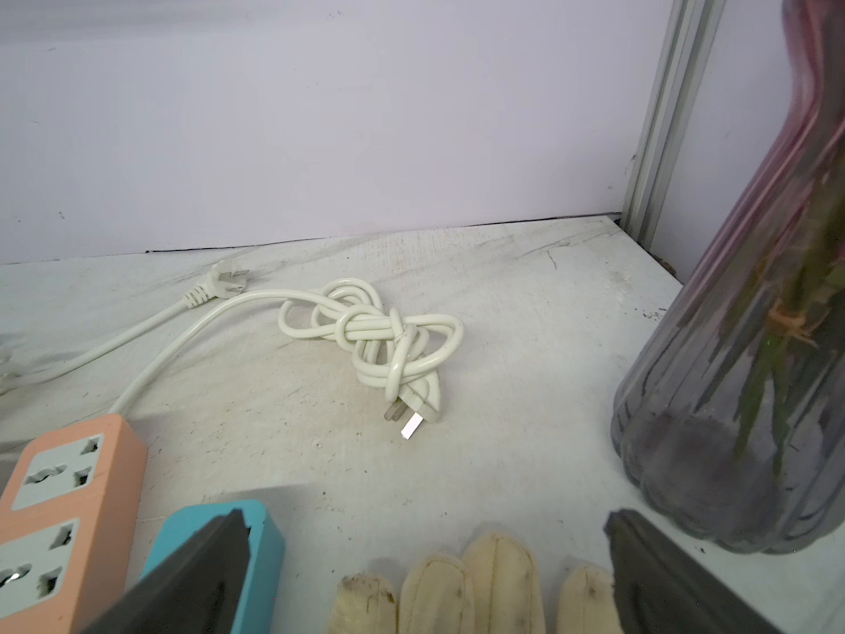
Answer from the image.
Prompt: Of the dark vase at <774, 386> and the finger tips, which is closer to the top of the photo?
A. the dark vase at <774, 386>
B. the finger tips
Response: A.

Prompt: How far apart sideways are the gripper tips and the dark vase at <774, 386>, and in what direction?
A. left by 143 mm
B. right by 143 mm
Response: B.

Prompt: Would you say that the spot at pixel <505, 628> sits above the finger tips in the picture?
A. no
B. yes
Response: A.

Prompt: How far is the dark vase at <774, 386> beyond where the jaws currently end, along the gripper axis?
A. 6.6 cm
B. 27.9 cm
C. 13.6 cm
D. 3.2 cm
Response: A.

